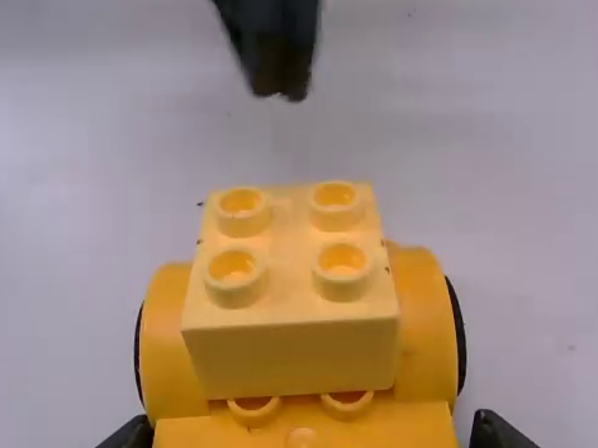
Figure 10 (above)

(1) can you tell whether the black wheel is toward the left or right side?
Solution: Right
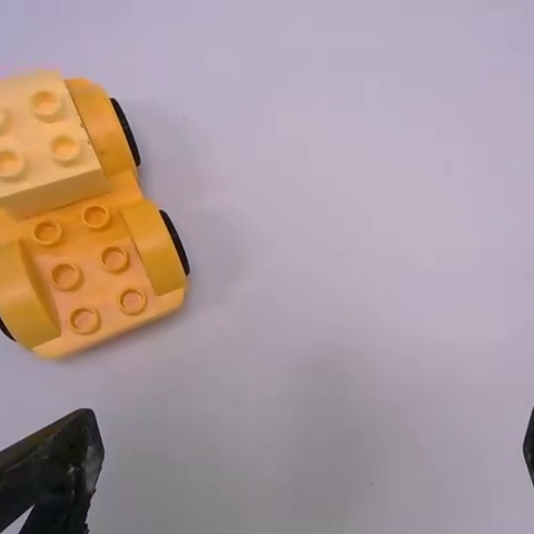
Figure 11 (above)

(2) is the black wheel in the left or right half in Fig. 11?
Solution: Left
